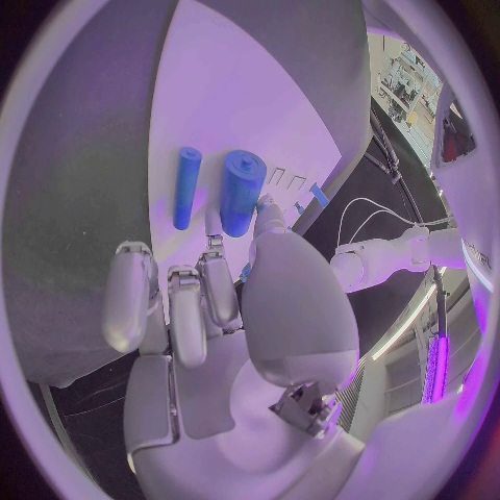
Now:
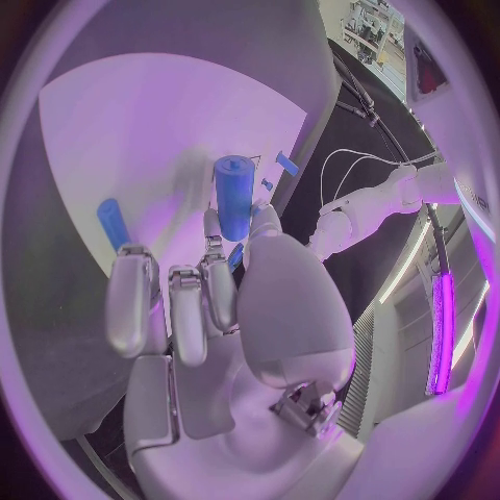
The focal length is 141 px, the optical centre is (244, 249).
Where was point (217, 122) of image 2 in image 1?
[284, 133]
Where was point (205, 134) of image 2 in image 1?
[274, 138]
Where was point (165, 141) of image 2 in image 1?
[248, 125]
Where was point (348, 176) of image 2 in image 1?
[365, 225]
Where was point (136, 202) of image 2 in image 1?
[207, 164]
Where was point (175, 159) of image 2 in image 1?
[248, 146]
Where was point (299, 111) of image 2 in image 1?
[336, 151]
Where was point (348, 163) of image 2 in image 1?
[367, 212]
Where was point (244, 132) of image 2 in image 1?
[297, 152]
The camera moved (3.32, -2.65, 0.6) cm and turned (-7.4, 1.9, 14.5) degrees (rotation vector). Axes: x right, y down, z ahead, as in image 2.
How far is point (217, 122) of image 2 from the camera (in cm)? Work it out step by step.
Same point in image 1: (284, 133)
Lens distortion: too large to triangulate
Depth ≈ 9.9 cm
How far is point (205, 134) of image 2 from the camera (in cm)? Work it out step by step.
Same point in image 1: (274, 138)
Lens distortion: too large to triangulate
Depth ≈ 9.9 cm
